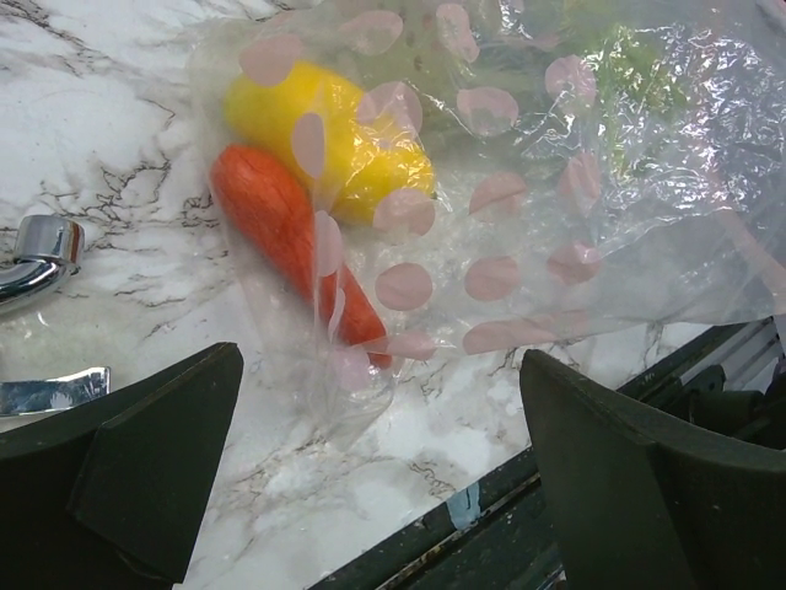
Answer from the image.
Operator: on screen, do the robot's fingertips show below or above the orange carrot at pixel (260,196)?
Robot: Below.
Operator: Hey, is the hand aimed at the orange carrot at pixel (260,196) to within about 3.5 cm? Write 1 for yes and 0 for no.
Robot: 0
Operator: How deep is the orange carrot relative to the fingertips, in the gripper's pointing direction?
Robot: Roughly 9.9 cm.
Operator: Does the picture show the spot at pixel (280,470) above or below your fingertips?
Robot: Below.
